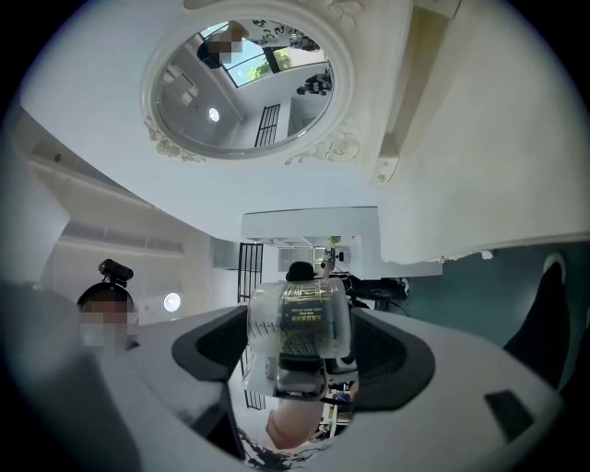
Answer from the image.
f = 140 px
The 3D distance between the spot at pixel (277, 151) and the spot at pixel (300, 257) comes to 306.0 centimetres.
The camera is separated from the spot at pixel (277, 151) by 48.0 centimetres.
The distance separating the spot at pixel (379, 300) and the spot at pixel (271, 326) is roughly 213.3 centimetres.
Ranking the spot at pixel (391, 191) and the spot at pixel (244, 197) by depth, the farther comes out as the spot at pixel (244, 197).
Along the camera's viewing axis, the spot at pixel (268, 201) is 100.4 centimetres out.
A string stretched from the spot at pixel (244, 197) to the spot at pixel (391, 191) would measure 87.6 centimetres.
